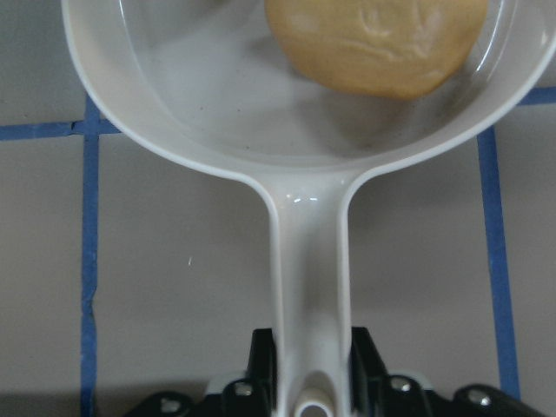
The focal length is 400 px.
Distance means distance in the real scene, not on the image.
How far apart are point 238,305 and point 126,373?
0.267ft

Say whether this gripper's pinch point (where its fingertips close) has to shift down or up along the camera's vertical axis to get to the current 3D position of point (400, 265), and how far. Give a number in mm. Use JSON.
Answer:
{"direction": "up", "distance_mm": 23}

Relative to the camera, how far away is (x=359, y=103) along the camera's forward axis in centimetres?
21.3

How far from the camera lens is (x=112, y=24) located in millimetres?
198

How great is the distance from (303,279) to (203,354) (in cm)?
12.8

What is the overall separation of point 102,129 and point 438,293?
9.69 inches

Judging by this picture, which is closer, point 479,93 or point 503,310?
point 479,93

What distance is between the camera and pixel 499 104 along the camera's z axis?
157 millimetres

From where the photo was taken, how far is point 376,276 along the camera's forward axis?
0.813ft

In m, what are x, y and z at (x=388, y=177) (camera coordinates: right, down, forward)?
(0.069, -0.020, 0.258)

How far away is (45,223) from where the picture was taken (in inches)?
10.76

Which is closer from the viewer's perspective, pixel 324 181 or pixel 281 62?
pixel 324 181

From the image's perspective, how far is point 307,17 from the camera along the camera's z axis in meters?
0.199

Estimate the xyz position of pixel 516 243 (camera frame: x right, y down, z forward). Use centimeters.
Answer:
(14.3, 2.1, 24.4)

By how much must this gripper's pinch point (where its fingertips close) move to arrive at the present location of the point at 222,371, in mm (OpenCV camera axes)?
(-46, 42, 86)

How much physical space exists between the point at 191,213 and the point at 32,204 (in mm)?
112

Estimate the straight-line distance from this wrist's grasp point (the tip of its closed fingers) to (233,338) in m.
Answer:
0.101

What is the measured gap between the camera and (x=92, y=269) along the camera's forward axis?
10.43 inches

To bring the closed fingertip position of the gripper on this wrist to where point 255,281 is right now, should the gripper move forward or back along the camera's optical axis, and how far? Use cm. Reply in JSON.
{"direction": "forward", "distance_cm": 9.4}

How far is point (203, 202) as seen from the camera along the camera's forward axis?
0.873 feet

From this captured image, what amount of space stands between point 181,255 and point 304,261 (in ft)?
0.429

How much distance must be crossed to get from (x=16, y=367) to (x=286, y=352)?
0.211 meters

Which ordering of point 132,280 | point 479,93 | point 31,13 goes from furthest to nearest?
point 31,13, point 132,280, point 479,93

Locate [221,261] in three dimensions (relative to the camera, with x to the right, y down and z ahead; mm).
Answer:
(-38, 34, 259)

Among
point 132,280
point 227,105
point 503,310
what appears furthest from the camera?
point 132,280

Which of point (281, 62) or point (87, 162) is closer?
point (281, 62)

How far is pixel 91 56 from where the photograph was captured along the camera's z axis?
0.177m
